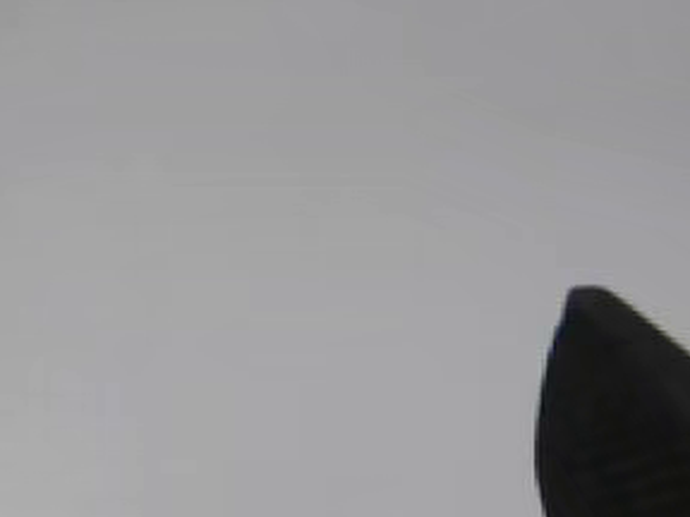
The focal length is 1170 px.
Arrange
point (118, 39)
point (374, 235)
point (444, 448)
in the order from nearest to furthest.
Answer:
point (444, 448), point (374, 235), point (118, 39)

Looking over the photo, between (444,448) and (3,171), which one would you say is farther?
(3,171)

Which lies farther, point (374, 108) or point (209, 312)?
point (374, 108)

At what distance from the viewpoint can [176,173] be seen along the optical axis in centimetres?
39.1

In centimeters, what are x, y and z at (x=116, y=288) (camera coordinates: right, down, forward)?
(-7.2, 1.0, 36.7)

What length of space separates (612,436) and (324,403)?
0.802 feet

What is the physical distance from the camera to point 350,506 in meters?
0.333

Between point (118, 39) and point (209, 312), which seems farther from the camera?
point (118, 39)

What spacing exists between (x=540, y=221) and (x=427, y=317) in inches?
2.07

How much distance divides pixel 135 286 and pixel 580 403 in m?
0.268

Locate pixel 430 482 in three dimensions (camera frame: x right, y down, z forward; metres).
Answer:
(0.023, 0.062, 0.337)

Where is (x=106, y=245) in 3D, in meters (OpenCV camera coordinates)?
(-0.077, -0.004, 0.375)

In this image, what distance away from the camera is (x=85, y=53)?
41.9 centimetres

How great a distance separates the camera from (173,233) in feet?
1.241

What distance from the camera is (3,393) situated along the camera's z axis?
0.346 metres

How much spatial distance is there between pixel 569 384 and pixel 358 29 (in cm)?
32.6

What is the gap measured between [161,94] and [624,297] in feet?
0.556

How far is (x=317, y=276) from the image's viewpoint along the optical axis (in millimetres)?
371

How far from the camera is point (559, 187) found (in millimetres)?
393

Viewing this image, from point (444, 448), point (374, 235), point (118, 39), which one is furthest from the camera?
point (118, 39)

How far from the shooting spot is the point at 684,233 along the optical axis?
385 mm

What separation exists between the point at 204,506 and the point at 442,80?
0.173 m

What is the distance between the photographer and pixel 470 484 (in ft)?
1.107
